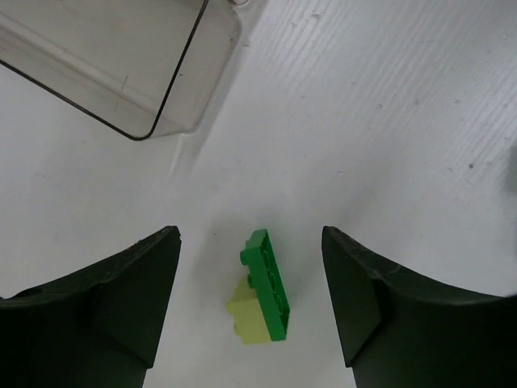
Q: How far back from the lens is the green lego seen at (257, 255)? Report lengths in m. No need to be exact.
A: ~0.19 m
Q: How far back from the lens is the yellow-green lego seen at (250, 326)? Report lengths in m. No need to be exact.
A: ~0.20 m
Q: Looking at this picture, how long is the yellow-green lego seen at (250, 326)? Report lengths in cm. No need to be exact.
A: ~4 cm
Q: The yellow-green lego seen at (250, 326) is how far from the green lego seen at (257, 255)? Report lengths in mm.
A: ~48 mm
